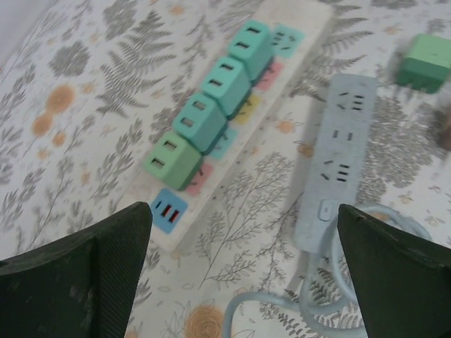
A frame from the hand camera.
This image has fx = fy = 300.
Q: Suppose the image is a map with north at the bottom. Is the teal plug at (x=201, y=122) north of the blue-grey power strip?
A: no
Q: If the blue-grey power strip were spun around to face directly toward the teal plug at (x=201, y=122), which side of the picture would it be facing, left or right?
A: left
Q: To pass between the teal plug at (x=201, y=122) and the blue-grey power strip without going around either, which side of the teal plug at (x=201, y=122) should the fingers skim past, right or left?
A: right
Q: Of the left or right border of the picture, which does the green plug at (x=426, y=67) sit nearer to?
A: right
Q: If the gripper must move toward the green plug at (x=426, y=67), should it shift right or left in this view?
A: right
